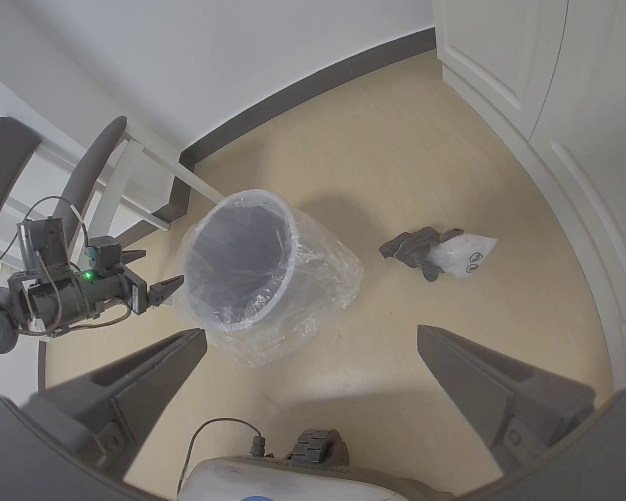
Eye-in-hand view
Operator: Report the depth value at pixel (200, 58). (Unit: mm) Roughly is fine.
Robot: 533
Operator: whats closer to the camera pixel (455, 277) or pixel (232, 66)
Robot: pixel (455, 277)
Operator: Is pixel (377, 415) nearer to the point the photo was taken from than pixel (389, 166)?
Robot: Yes.
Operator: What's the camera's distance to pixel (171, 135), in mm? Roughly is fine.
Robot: 775
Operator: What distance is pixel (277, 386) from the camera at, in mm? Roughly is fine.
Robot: 489
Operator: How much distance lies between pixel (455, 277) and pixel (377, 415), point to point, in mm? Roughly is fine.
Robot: 314
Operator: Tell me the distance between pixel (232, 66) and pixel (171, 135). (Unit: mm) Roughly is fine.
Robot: 403
